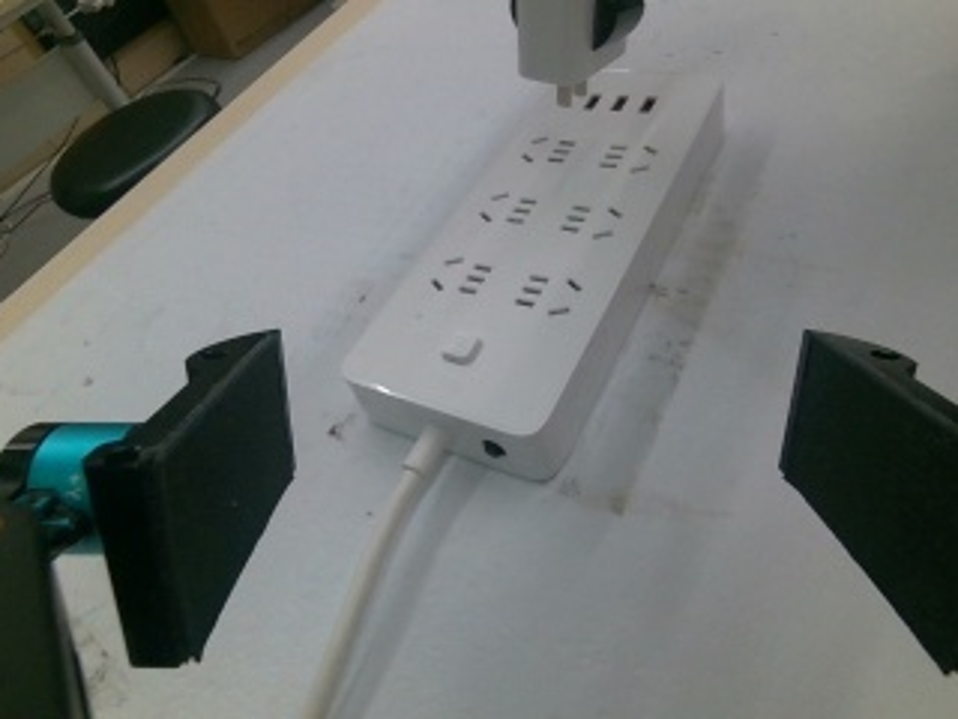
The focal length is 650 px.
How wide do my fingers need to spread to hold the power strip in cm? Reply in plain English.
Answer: Side to side, the width of the power strip is about 9.0 cm.
